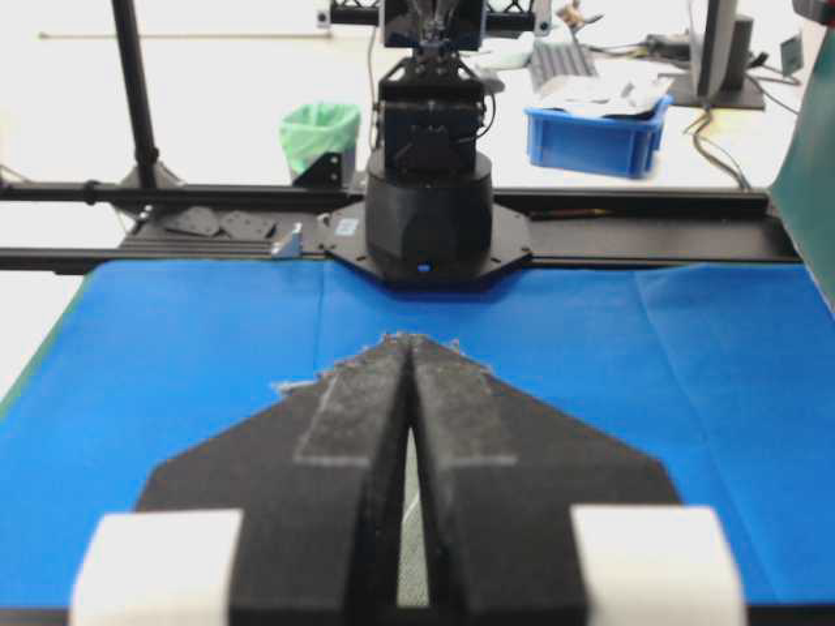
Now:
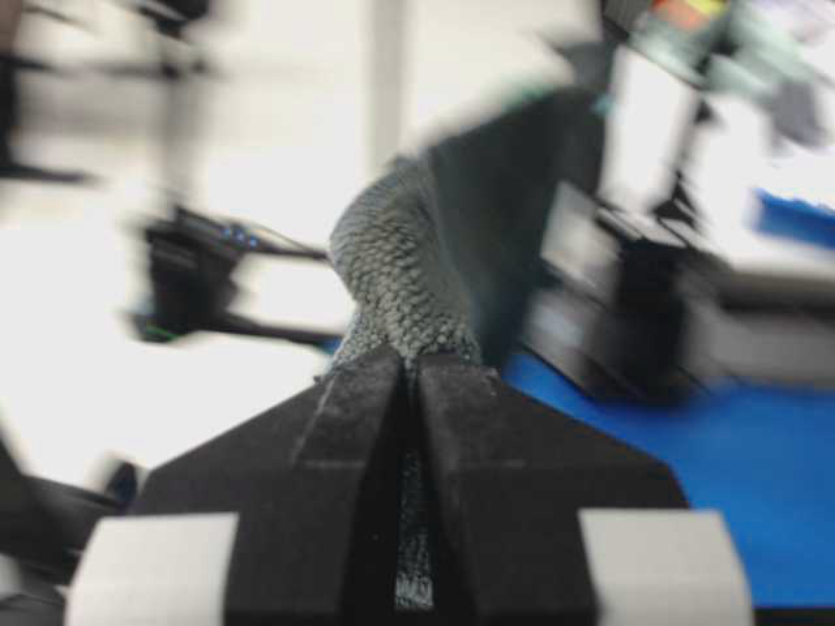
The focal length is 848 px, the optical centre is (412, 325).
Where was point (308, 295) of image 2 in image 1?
[75, 229]
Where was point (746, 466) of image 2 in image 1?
[567, 335]
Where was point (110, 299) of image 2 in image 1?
out of view
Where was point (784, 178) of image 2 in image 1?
[584, 110]
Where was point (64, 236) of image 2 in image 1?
out of view
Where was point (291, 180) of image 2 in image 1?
[67, 145]
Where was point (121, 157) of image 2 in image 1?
out of view
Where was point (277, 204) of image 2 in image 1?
[48, 163]
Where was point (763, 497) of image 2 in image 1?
[587, 359]
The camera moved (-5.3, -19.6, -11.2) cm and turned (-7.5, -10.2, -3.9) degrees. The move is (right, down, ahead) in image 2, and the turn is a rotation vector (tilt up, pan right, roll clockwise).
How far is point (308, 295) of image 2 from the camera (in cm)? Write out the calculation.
In image 1: (75, 229)
Lens distortion: small
Without the rotation = (75, 229) rotated by (7.5, 10.2, 3.9) degrees = (245, 105)
Parallax in y = 105 − 295 = -190 px
Pixels from centre = 105 − 325 = -220 px
Depth = (focal length × move down − pixels from centre × move ahead) ÷ parallax = (848 × (-19.6) − (-220) × (-11.2)) ÷ (-190) = (-16620.8 − 2464) ÷ (-190) = -19084.8 ÷ (-190) = 100.4 cm
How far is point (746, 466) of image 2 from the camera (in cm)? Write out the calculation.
In image 1: (567, 335)
Lens distortion: small
Without the rotation = (567, 335) rotated by (7.5, 10.2, 3.9) degrees = (734, 238)
Parallax in y = 238 − 466 = -228 px
Pixels from centre = 238 − 325 = -87 px
Depth = (focal length × move down − pixels from centre × move ahead) ÷ parallax = (848 × (-19.6) − (-87) × (-11.2)) ÷ (-228) = (-16620.8 − 974.4) ÷ (-228) = -17595.2 ÷ (-228) = 77.2 cm
